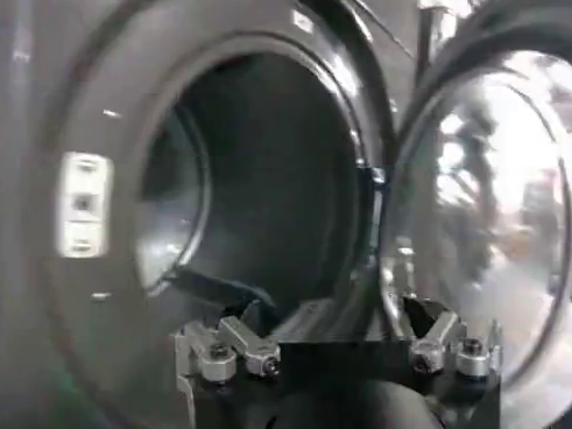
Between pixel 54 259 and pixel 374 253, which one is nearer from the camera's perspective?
pixel 54 259

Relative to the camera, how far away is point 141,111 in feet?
1.073

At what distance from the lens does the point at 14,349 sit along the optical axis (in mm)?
292

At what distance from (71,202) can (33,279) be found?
2.41 inches

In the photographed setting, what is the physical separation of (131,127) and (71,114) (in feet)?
0.139

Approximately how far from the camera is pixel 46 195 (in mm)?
294

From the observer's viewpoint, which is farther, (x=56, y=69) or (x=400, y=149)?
(x=400, y=149)

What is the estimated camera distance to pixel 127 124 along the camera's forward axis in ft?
1.058

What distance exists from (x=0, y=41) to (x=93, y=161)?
0.091 metres

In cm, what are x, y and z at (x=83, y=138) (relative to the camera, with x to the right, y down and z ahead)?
(-15.2, -5.8, 30.4)

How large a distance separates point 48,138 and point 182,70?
0.120m

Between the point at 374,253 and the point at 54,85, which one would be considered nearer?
the point at 54,85

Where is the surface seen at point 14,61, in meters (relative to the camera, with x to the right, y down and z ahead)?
(-0.179, -0.102, 0.272)

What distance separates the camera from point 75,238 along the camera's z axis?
0.311 m

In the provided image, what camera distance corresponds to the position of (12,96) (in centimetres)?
27.4

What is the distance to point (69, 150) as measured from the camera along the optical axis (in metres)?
0.301

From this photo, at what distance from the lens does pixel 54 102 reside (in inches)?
11.27

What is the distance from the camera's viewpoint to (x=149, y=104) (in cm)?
33.0

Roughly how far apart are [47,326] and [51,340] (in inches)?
0.47

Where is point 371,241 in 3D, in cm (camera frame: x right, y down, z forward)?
(14.0, 4.5, 62.0)

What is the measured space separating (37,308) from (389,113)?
50.2cm
